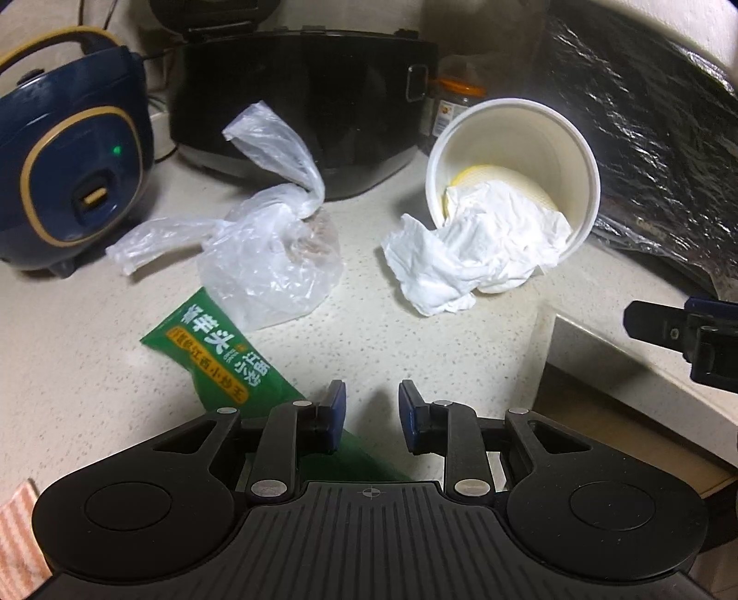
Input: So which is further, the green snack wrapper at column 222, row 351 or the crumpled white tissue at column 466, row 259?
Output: the crumpled white tissue
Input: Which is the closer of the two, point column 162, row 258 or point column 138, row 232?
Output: point column 138, row 232
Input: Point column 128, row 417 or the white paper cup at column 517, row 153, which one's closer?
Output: point column 128, row 417
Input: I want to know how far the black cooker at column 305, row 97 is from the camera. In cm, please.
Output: approximately 25.4cm
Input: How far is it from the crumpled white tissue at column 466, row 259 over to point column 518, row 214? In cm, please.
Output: approximately 7.4cm
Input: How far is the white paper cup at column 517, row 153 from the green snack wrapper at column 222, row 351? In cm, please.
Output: approximately 28.9cm
